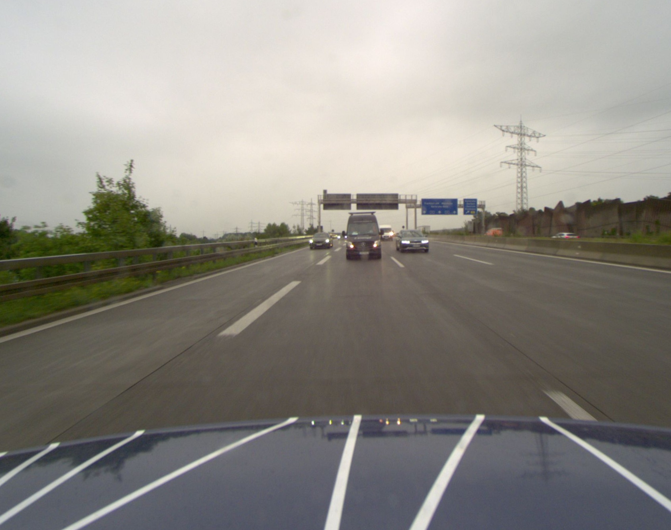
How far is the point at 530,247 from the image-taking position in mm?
21591

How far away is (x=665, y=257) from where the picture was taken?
1174cm

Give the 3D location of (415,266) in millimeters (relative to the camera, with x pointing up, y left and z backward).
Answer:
(-33, -3587, -15988)

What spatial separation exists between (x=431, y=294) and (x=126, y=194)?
18.3 m

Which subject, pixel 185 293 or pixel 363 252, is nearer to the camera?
pixel 185 293

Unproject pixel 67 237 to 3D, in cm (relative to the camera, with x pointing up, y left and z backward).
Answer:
(150, 1387, -1978)

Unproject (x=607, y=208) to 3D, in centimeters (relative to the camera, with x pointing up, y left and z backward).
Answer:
(722, -3499, -4398)

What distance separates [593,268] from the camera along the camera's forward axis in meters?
13.3

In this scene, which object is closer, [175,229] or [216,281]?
[216,281]

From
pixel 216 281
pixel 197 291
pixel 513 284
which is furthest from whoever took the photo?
pixel 216 281

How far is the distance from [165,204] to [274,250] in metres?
7.85

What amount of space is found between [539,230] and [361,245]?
53.6 meters

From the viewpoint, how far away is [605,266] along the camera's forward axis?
46.2 feet

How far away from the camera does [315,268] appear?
16.3 metres

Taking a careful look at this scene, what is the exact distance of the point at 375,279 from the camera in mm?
12455

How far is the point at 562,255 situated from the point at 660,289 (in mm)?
9593

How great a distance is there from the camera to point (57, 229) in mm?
18055

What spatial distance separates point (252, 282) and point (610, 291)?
10.5 metres

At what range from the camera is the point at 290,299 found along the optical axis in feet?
30.2

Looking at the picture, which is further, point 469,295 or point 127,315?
point 469,295

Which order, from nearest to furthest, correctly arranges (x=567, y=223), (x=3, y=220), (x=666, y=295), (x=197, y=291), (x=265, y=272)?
(x=666, y=295)
(x=197, y=291)
(x=265, y=272)
(x=3, y=220)
(x=567, y=223)

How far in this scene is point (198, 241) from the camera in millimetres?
39763

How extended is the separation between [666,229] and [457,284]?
130 feet
